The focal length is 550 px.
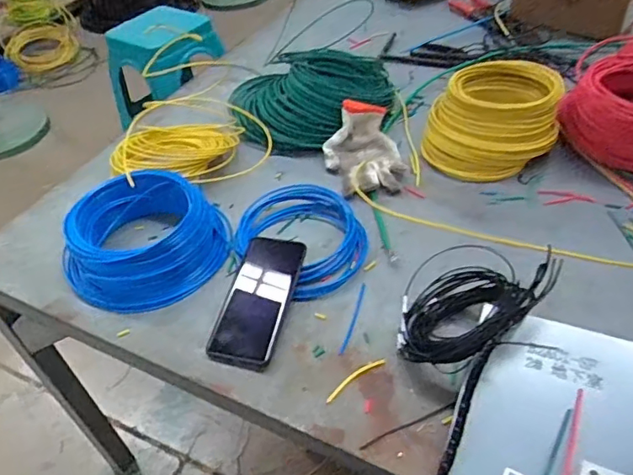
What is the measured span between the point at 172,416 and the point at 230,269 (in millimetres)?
662

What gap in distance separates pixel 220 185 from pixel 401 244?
0.297 m

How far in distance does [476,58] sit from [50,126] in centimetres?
175.7

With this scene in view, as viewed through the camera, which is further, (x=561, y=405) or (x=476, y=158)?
(x=476, y=158)

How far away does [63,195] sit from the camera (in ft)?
2.648

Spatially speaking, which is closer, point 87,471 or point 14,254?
point 14,254

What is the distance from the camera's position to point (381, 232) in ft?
2.382

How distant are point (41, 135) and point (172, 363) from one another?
1.844 meters

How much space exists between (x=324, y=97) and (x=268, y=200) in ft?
0.770

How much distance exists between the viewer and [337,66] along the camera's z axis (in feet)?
3.073

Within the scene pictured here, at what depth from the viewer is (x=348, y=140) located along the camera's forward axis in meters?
0.847

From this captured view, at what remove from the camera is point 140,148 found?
0.811 m

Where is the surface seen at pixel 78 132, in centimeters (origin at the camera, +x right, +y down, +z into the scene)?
(-93.4, -41.2, 213.2)

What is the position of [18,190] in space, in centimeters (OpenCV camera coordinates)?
(-114.8, -18.0, 208.4)

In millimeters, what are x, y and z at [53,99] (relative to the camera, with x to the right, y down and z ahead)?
(-1034, -541, 2130)

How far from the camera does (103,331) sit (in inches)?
25.22

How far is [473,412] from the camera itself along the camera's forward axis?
512 mm

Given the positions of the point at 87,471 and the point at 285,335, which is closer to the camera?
the point at 285,335

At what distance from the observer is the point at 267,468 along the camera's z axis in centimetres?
113.0

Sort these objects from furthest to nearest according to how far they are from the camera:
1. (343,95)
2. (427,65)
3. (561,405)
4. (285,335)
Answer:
(427,65), (343,95), (285,335), (561,405)

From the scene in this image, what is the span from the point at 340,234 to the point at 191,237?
0.194 meters

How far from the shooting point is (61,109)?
213.4 centimetres

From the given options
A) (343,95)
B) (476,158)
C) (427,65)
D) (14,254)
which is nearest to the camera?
(14,254)
